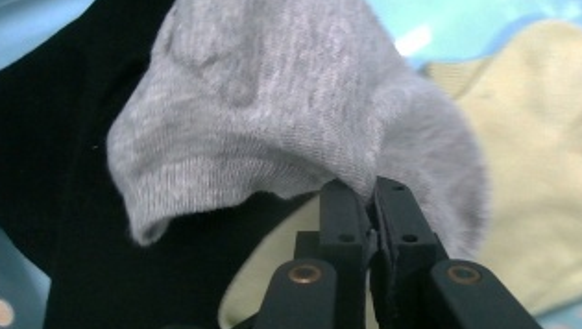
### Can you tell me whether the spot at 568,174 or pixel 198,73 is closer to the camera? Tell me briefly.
Going with pixel 198,73.

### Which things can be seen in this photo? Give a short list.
Grey knitted item, black cloth, pale yellow fabric, light blue surface, black gripper

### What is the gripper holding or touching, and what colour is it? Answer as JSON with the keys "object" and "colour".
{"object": "knitted fabric item, possibly a sock", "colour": "grey"}

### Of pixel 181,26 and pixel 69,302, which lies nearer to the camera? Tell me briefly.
Closer: pixel 181,26

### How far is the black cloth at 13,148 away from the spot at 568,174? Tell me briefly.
It's about 8 inches.

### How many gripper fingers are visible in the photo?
Two fingers

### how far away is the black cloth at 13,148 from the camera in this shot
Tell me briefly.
Its depth is about 5 inches.

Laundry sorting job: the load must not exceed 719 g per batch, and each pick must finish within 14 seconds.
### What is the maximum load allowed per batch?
719 g

